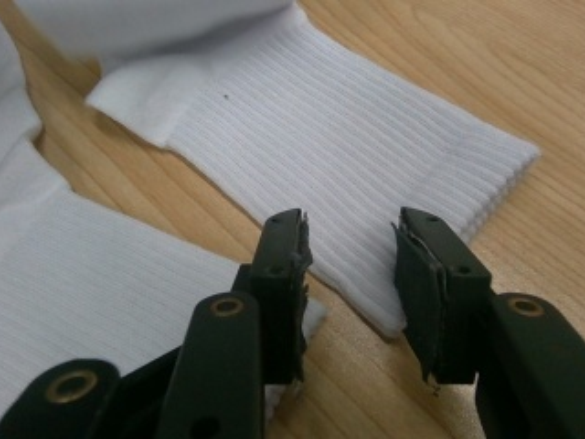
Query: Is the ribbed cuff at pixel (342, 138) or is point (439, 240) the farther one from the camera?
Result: Depth comparison of the ribbed cuff at pixel (342, 138) and point (439, 240): the farther is the ribbed cuff at pixel (342, 138).
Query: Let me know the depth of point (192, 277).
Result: Point (192, 277) has a depth from the camera of 0.124 m.
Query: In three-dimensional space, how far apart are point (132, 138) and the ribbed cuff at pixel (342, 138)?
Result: The distance separating point (132, 138) and the ribbed cuff at pixel (342, 138) is roughly 0.079 m.
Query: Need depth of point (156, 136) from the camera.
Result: The distance from the camera to point (156, 136) comes out to 0.150 m.
